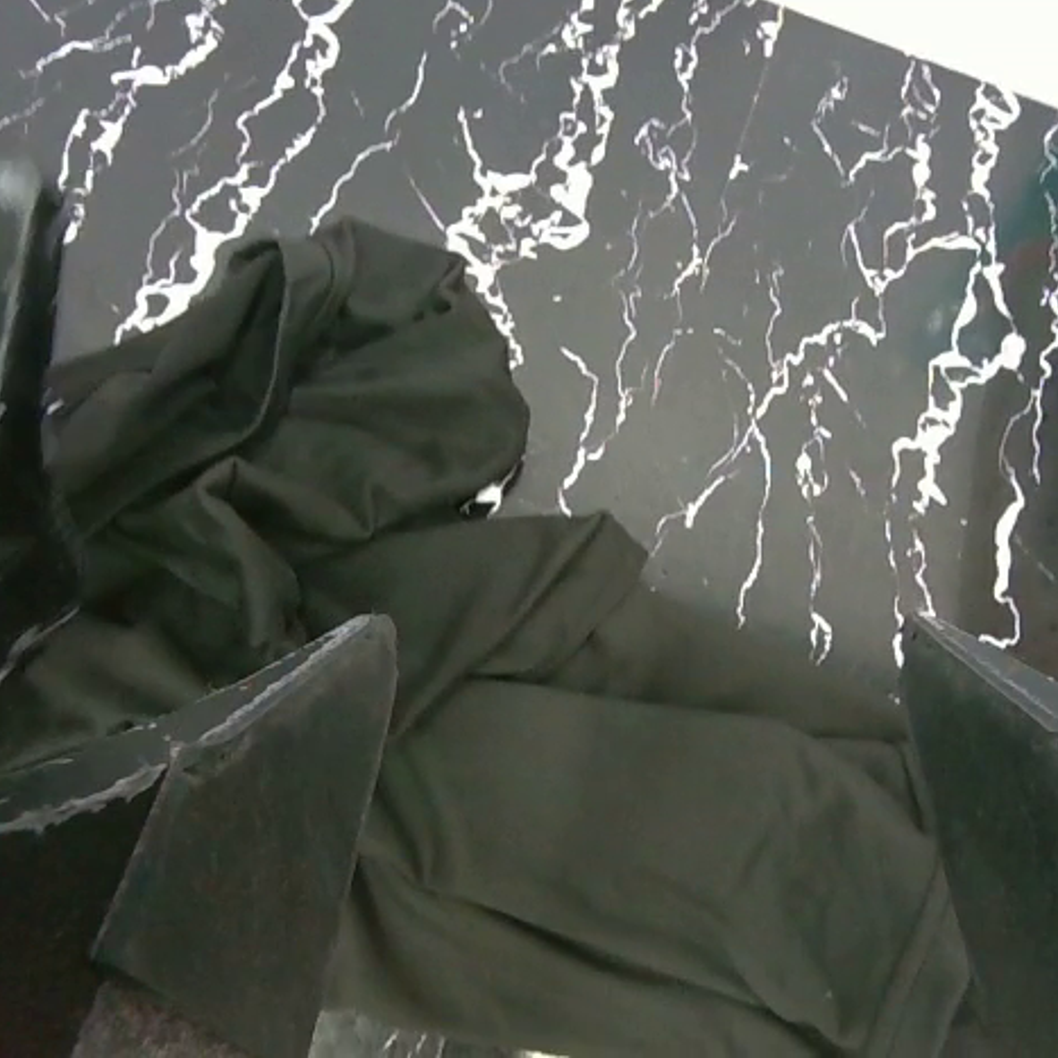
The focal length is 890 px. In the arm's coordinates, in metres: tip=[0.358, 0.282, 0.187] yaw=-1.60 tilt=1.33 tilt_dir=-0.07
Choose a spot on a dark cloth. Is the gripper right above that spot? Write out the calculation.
Dark cloth: pixel (644, 843)
Spot straight below the gripper: (569, 792)
Offset right in the picture ≈ 0.025 m
Offset up in the picture ≈ -0.015 m
Picture right, in the arm's axes = (cos(yaw), sin(yaw)) = (cos(-1.60), sin(-1.60)) = (-0.029, -1.000)
Picture up, in the arm's axes = (-sin(yaw), cos(yaw)) = (1.000, -0.029)
Move = offset right × picture right + offset up × picture up = 0.025 × (-0.029, -1.000) + (-0.015) × (1.000, -0.029) = (-0.016, -0.025) m
Target = tip + move = (0.358, 0.282) + (-0.016, -0.025) = (0.342, 0.257) m
Distance to move = √((-0.016)² + (-0.025)²) = 0.030 m
Lined up (within 0.02 m)? 0.030 ≥ 0.02, so no
